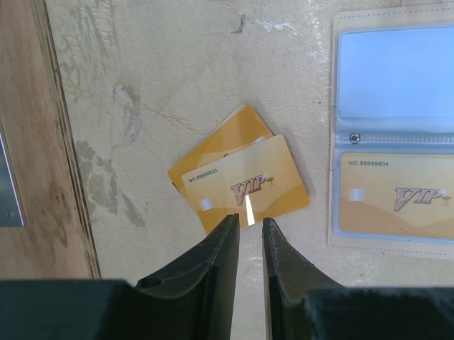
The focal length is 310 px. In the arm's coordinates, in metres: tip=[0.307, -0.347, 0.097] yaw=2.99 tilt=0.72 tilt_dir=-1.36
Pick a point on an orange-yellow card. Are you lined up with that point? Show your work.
Orange-yellow card: at (248, 185)
Going straight down, the gripper lands at: (284, 190)
Offset right in the picture ≈ -0.027 m
Offset up in the picture ≈ 0.002 m
Picture right, in the arm's axes = (cos(yaw), sin(yaw)) = (cos(2.99), sin(2.99)) = (-0.989, 0.151)
Picture up, in the arm's axes = (-sin(yaw), cos(yaw)) = (-0.151, -0.989)
Move = offset right × picture right + offset up × picture up = -0.027 × (-0.989, 0.151) + 0.002 × (-0.151, -0.989) = (0.026, -0.006) m
Target = tip + move = (0.307, -0.347) + (0.026, -0.006) = (0.333, -0.353) m
Length of the move = √(0.026² + (-0.006)²) = 0.027 m
Lined up (within 0.02 m)? 0.027 ≥ 0.02, so no
